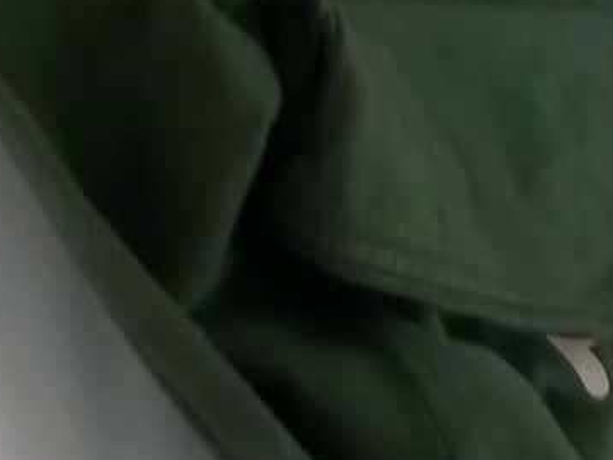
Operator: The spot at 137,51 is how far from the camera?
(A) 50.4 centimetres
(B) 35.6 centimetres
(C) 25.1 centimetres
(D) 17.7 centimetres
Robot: C
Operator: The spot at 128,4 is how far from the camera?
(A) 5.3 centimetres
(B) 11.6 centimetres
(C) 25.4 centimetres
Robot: C
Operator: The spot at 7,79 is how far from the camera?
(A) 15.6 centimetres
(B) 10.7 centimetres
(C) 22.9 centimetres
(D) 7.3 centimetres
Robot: C
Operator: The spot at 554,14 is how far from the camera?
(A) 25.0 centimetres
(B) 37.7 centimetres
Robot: B
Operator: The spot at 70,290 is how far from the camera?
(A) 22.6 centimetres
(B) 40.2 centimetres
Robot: A
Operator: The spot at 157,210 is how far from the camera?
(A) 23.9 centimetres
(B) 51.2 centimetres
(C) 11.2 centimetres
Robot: A
